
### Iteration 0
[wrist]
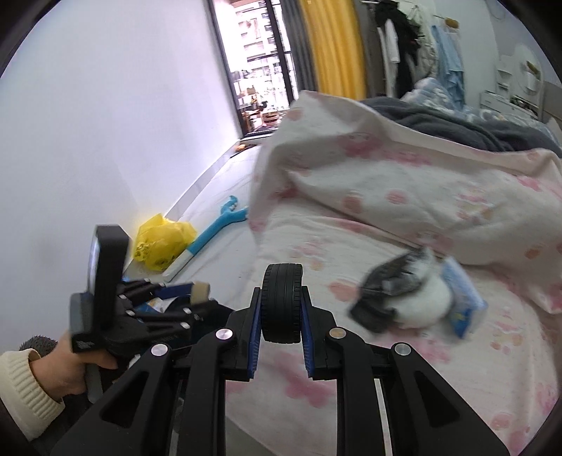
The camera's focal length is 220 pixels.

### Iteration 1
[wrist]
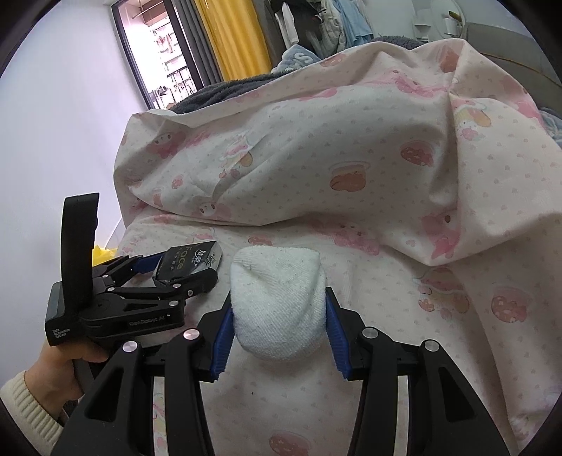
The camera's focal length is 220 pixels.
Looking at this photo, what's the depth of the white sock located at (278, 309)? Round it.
roughly 4 inches

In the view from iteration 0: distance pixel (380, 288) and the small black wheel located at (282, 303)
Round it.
roughly 5 inches

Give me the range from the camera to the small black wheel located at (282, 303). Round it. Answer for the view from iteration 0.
roughly 4 inches

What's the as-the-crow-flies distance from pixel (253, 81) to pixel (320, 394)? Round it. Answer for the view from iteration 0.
roughly 127 inches

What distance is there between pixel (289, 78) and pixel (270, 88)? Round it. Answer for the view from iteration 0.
roughly 40 inches

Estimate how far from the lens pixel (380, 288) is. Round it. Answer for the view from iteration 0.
roughly 7 inches

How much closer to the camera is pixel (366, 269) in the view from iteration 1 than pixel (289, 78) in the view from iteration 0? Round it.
61 inches

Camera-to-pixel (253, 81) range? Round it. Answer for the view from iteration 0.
roughly 95 inches

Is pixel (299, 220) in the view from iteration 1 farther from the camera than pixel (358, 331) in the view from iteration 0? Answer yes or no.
yes

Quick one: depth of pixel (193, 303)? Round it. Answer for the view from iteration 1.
roughly 7 inches

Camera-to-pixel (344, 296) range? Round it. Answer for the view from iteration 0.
roughly 8 inches

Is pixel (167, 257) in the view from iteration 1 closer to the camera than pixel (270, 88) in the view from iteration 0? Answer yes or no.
yes

